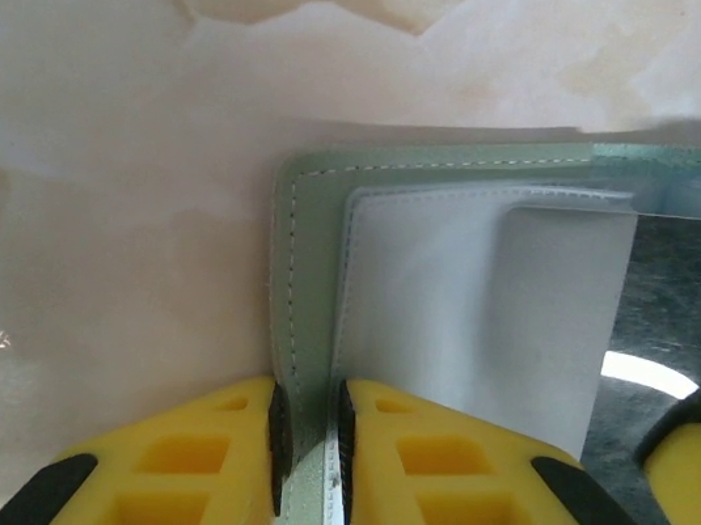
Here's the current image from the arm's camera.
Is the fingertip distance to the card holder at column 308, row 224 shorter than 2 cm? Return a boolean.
False
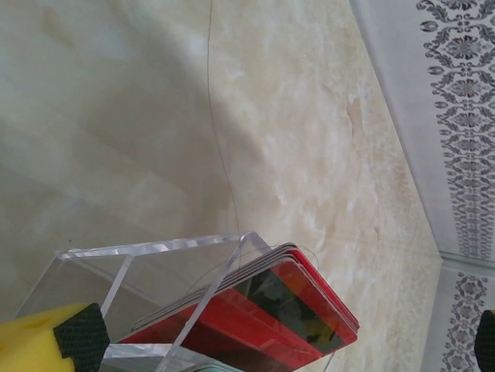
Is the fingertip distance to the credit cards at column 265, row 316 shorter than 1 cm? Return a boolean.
False
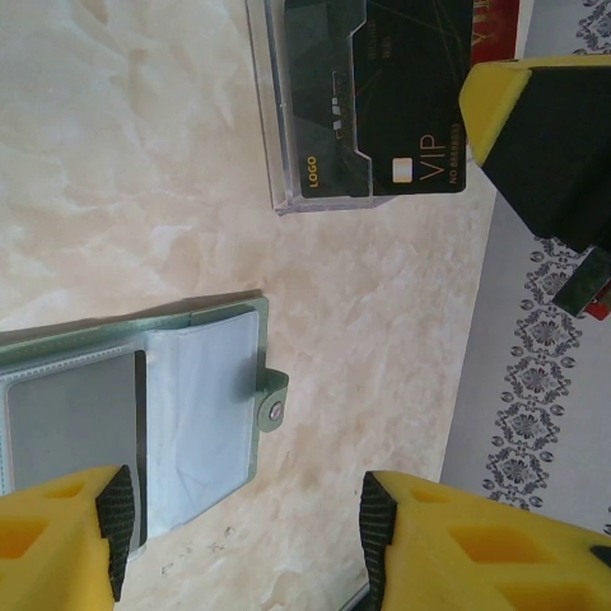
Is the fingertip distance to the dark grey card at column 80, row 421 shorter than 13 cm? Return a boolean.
True
